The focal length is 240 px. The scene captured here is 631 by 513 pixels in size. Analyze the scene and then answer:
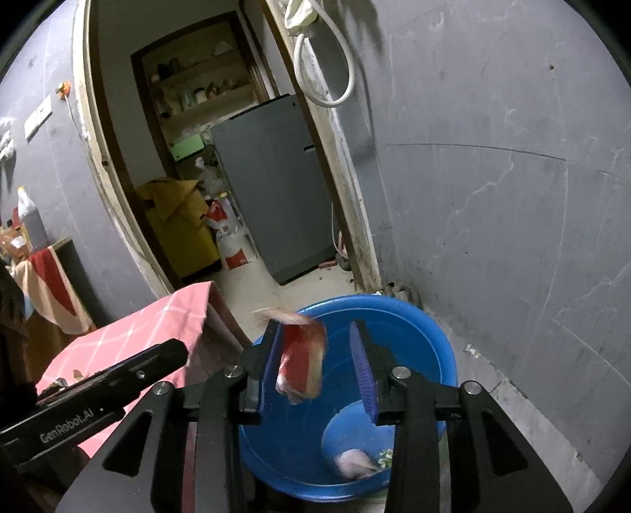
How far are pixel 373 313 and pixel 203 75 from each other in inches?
83.51

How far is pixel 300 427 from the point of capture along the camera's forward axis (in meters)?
0.360

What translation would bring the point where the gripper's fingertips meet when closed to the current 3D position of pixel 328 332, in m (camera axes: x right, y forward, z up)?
(0.023, 0.233, -0.070)

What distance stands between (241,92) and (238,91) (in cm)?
2.9

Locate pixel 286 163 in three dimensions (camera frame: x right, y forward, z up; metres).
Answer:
(-0.120, 1.017, 0.443)

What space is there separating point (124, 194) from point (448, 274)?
3.388ft

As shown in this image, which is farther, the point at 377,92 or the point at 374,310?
the point at 377,92

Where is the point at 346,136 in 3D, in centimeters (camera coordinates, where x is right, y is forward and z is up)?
(10.3, 67.9, 39.4)

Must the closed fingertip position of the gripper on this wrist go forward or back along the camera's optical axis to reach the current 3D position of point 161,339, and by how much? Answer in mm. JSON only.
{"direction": "forward", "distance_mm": 115}

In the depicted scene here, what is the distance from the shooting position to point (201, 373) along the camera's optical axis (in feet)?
0.792

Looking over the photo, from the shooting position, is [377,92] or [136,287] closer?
[377,92]

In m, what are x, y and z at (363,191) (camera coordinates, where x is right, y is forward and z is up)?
(0.164, 0.767, 0.235)

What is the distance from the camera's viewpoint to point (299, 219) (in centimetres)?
112.9

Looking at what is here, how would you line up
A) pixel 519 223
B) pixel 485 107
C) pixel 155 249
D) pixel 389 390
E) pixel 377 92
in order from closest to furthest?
1. pixel 389 390
2. pixel 485 107
3. pixel 519 223
4. pixel 377 92
5. pixel 155 249

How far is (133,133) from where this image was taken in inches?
51.16

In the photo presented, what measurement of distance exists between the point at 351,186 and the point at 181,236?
127.1 cm

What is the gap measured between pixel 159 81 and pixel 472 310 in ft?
7.939

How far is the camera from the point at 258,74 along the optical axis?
142.0 cm

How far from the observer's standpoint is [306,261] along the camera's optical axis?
123.4cm

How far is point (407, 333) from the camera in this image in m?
0.289

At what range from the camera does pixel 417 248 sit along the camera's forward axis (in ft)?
2.391

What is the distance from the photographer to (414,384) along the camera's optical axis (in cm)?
7.0

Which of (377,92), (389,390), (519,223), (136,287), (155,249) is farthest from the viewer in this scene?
(155,249)

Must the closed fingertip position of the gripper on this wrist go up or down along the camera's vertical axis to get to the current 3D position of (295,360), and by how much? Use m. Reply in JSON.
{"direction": "down", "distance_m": 0.021}

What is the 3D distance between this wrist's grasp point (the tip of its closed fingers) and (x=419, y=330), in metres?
0.189

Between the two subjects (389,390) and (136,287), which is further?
(136,287)

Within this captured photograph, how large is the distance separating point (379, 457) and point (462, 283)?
0.478 metres
